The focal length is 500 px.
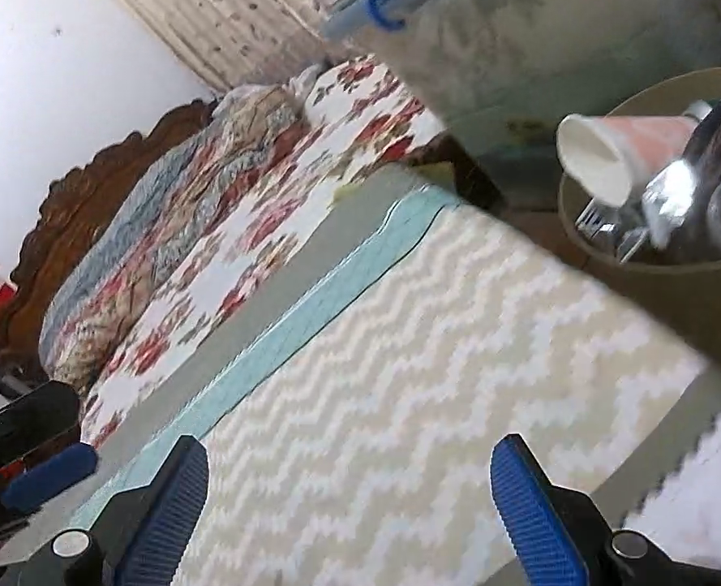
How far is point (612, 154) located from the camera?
25.1 cm

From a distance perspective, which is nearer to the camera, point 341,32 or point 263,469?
point 263,469

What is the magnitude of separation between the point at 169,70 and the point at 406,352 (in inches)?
102.95

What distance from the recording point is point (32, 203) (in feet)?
6.828

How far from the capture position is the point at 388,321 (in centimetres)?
36.1

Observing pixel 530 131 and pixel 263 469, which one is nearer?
pixel 263 469

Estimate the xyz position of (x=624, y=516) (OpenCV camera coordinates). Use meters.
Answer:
(0.099, 0.081, 0.154)

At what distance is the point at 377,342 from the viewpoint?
0.350 meters

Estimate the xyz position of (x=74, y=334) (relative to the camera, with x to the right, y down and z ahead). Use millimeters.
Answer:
(-965, 129, 1488)

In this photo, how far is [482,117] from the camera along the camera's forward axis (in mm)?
595

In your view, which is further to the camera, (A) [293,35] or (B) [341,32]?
(A) [293,35]

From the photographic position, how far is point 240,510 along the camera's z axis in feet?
1.019

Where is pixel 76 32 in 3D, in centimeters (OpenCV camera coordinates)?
(-147.6, -140.9, 207.2)

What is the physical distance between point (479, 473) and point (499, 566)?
0.049 metres

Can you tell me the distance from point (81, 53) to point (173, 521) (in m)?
2.797

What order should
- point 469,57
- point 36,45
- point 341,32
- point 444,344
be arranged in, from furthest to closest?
point 36,45, point 341,32, point 469,57, point 444,344

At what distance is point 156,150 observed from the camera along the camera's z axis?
233.9 centimetres

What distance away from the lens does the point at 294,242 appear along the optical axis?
869mm

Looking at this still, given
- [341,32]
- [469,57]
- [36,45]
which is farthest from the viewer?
[36,45]

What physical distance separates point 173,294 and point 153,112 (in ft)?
4.824

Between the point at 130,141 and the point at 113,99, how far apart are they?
0.266 metres

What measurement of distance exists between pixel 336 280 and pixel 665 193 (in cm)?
31.3

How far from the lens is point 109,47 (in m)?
2.183
